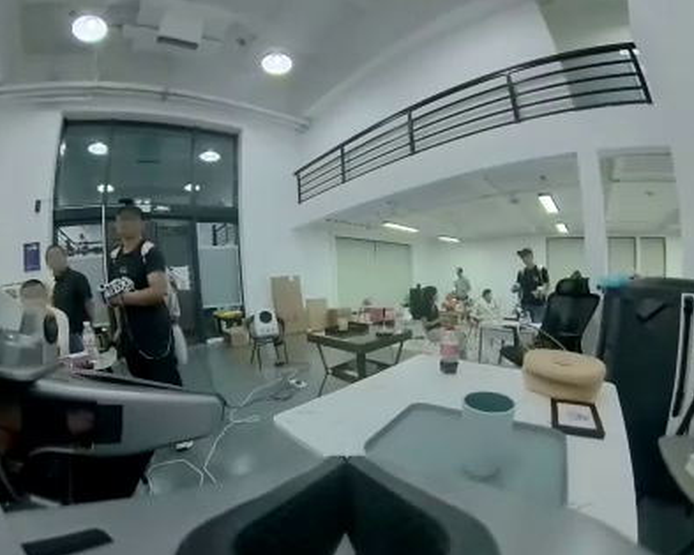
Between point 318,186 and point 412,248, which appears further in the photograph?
point 412,248

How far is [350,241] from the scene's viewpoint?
7.114 meters

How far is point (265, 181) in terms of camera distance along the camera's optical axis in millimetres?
5755

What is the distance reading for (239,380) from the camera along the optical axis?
112.75 inches

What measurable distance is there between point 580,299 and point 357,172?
401.3cm

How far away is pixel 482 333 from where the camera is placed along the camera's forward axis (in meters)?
2.999

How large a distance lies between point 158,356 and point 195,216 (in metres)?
4.442

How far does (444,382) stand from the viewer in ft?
2.402

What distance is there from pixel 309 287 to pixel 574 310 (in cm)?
536.1

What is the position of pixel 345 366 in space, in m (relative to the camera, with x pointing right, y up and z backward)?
(-0.014, -0.724, -2.086)

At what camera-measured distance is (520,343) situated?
2026 mm

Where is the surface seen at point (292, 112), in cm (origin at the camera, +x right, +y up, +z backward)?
(-121.4, 380.4, -578.3)

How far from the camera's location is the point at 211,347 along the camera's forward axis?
4726 millimetres

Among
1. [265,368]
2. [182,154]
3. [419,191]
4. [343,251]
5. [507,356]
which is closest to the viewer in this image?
[507,356]

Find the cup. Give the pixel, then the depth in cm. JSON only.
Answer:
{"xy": [488, 428], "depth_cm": 31.3}

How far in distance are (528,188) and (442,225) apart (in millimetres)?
2458

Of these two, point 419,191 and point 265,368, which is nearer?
point 265,368

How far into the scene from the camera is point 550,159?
2.467 m
